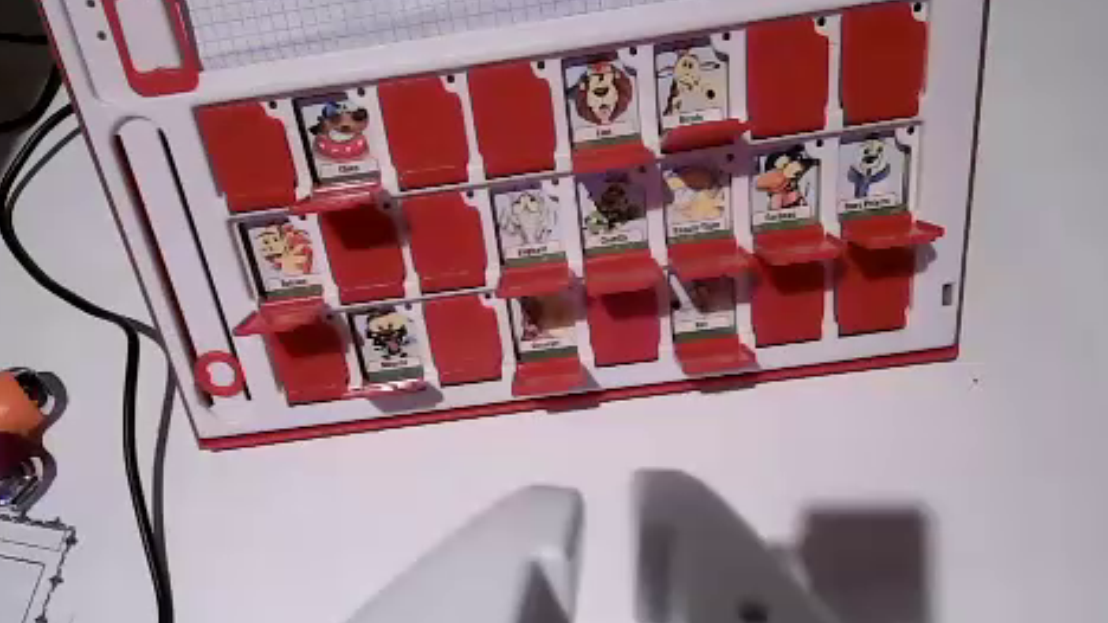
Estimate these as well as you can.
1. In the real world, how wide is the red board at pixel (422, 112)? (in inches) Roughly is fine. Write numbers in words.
one inch
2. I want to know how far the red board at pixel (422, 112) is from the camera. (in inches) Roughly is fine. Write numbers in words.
eleven inches
